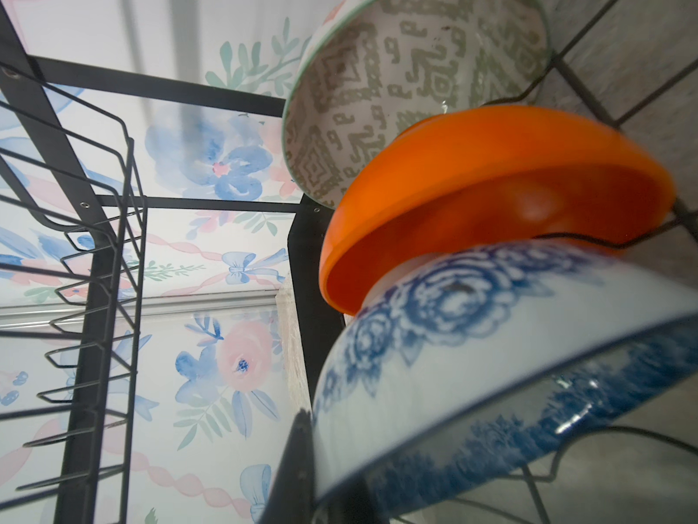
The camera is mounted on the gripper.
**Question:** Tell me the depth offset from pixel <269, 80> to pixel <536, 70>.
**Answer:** -13.5 centimetres

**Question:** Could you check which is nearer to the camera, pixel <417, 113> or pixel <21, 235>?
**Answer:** pixel <417, 113>

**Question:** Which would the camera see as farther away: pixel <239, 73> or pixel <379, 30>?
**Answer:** pixel <239, 73>

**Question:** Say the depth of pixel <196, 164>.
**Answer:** 32.7 centimetres

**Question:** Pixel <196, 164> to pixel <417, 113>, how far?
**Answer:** 26.4 centimetres

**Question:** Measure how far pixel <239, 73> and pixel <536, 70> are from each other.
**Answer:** 23.0 centimetres

